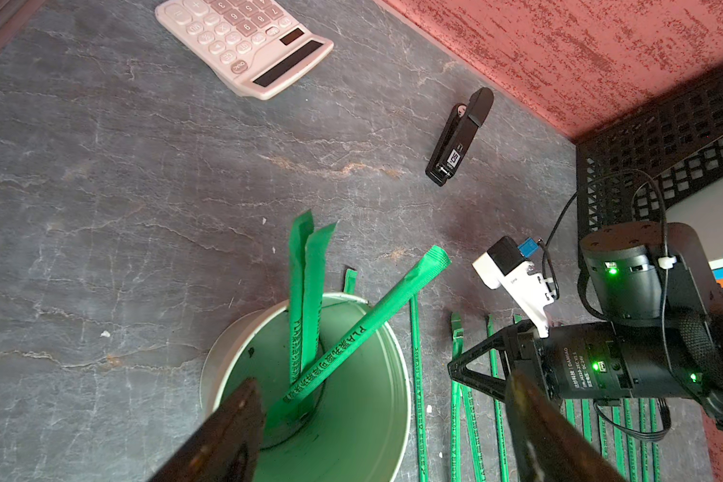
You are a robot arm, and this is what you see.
- the black stapler @ [468, 116] side relative to gripper (left/right): Right
- the straw @ [433, 262] left-right relation to gripper: Right
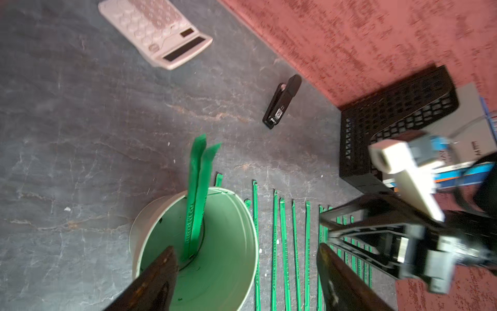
- the black stapler @ [287, 90] side relative to gripper (left/right): Right
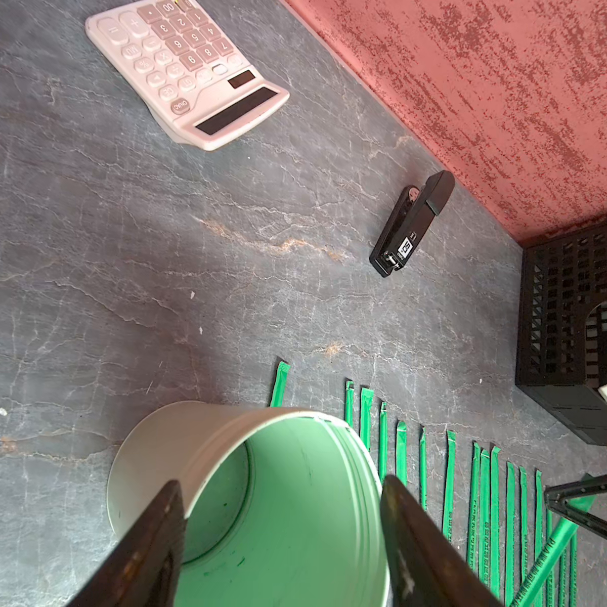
- the calculator @ [206, 93] side relative to gripper (left/right): Left
